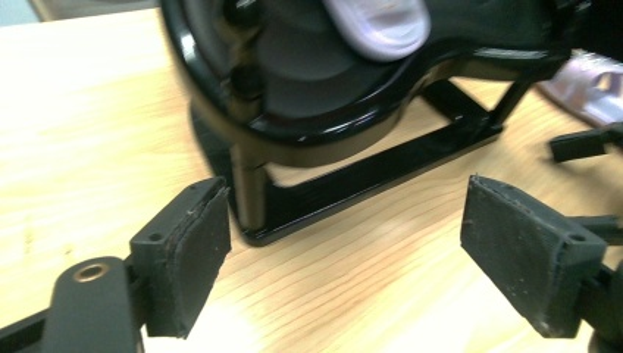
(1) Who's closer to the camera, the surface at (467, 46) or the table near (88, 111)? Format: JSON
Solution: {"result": "surface at (467, 46)"}
